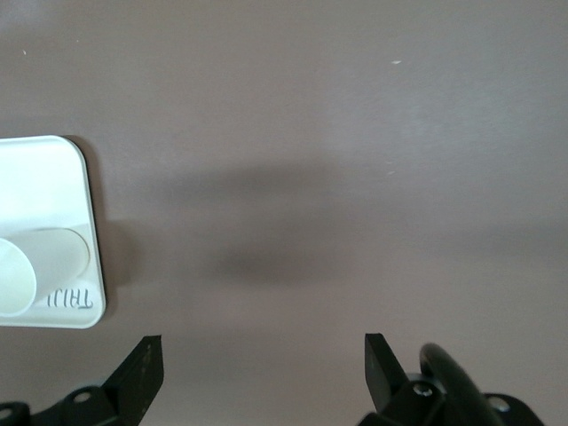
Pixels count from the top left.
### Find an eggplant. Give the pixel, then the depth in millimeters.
Eggplant not visible.

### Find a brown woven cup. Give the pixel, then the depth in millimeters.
No brown woven cup in view.

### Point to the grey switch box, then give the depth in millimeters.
Not found.

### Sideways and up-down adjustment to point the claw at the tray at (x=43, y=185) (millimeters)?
left: 258; up: 66

